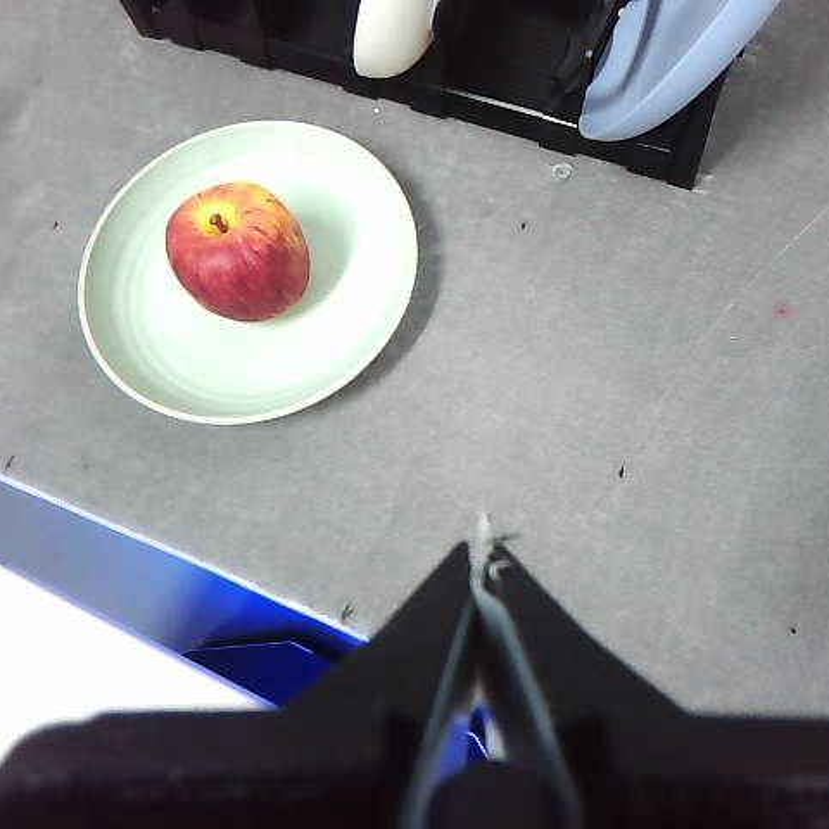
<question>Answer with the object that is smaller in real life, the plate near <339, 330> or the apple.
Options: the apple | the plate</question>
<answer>the apple</answer>
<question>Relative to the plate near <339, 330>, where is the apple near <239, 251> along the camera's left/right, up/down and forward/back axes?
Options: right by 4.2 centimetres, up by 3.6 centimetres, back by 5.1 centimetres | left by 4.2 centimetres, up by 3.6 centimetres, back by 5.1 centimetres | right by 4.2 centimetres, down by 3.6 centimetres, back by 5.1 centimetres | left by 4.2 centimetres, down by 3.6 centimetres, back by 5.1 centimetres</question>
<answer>left by 4.2 centimetres, up by 3.6 centimetres, back by 5.1 centimetres</answer>
